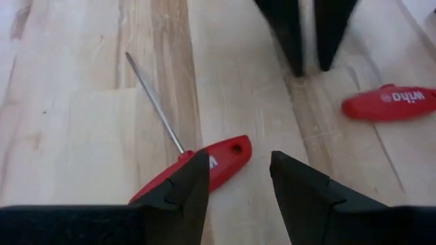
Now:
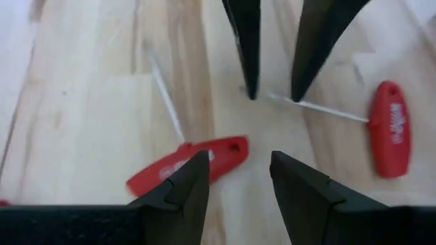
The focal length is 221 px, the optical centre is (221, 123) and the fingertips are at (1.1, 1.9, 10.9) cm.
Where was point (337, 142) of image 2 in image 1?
[333, 149]
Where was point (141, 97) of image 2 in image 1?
[126, 111]
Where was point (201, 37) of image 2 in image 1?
[188, 45]
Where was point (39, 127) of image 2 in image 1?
[16, 150]
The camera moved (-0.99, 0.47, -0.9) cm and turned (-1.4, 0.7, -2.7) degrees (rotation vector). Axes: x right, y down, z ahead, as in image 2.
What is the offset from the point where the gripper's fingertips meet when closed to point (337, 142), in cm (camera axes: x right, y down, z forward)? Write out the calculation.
In image 1: (333, 149)
Lens distortion: small
With the camera's turn undone = (333, 149) rotated by (1.4, -0.7, 2.7) degrees = (328, 149)
Shift in x = 328 - 337 = -9 px, too small to triangulate
Estimated depth ≈ 16.1 cm
Right of the camera = (x - centre x) × depth / focal length = (337 - 221) × 16.1 / 221 = 8.5 cm
Down from the camera = (y - centre y) × depth / focal length = (142 - 123) × 16.1 / 221 = 1.4 cm
From the fingertips = (right, down, depth) - fingertips = (8.5, 1.4, 16.1) - (1.1, 1.9, 10.9) = (7.4, -0.5, 5.2) cm
Would closing now pinch that exact spot? no
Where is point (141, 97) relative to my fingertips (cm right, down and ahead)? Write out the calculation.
In image 1: (126, 111)
Lens distortion: small
With the camera's turn undone = (126, 111) rotated by (1.4, -0.7, 2.7) degrees = (123, 101)
Shift in x = 123 - 141 = -18 px
Pixels from centre = 123 - 221 = -98 px
Depth = (focal length × move right - pixels from centre × move ahead) / shift = (221 × (-0.99) - (-98) × (-0.9)) / (-18) = (-218.79 - 88.2) / (-18) = -306.99 / (-18) = 17.1 cm
Right of the camera = (x - centre x) × depth / focal length = (141 - 221) × 17.1 / 221 = -6.2 cm
Down from the camera = (y - centre y) × depth / focal length = (97 - 123) × 17.1 / 221 = -2.0 cm
From the fingertips = (right, down, depth) - fingertips = (-6.2, -2.0, 17.1) - (1.1, 1.9, 10.9) = (-7.3, -3.9, 6.2) cm
Would closing now pinch that exact spot? no
